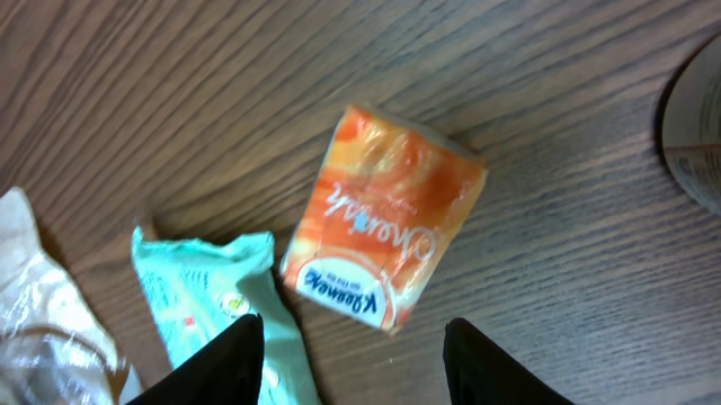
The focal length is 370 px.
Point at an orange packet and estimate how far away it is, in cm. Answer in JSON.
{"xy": [399, 183], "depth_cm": 12.3}
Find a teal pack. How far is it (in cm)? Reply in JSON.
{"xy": [206, 281], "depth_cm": 14.4}
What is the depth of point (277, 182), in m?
0.164
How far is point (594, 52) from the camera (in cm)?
12.2
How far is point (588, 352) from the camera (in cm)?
14.5
